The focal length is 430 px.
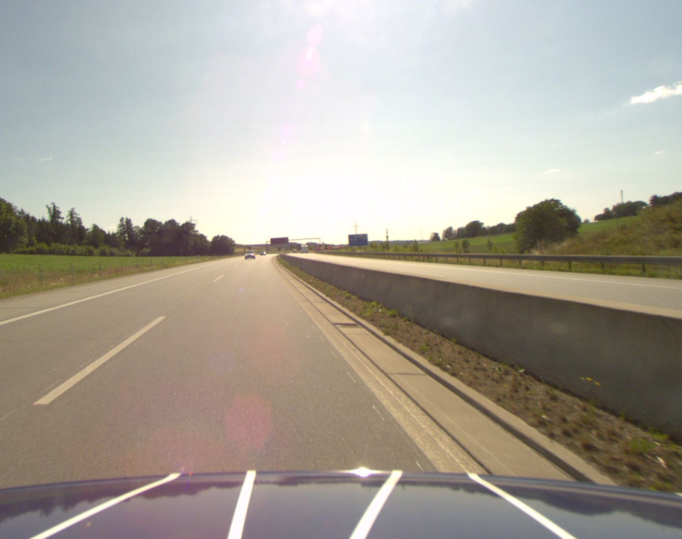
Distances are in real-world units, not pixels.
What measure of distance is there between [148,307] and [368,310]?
6.48 metres

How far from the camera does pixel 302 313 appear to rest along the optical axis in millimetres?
11088

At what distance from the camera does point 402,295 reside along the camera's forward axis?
973cm

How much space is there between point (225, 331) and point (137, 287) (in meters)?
12.5

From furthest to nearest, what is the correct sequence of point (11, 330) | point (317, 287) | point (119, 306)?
1. point (317, 287)
2. point (119, 306)
3. point (11, 330)

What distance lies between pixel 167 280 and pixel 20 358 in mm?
17483

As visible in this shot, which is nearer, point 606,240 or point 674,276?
point 674,276

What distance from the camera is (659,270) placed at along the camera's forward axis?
62.9 feet

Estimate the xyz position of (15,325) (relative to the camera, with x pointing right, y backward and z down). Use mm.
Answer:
(-7814, -8983, 1371)

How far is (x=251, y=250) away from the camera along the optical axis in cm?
7693

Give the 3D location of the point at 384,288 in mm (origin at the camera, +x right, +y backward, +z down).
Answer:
(890, -10935, 444)

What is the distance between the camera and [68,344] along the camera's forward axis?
7.27 m

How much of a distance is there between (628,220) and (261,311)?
27615mm

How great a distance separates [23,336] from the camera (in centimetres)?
774

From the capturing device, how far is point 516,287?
52.8 feet

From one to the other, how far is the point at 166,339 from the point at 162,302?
612 cm

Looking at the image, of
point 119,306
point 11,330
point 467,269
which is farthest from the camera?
point 467,269

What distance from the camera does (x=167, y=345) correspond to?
290 inches

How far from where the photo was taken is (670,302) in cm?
1221

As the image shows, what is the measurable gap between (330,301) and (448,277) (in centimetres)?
952

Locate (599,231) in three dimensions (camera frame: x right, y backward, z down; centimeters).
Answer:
(1629, -3267, -259)

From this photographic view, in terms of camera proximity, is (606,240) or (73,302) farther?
(606,240)

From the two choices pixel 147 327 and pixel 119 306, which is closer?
pixel 147 327
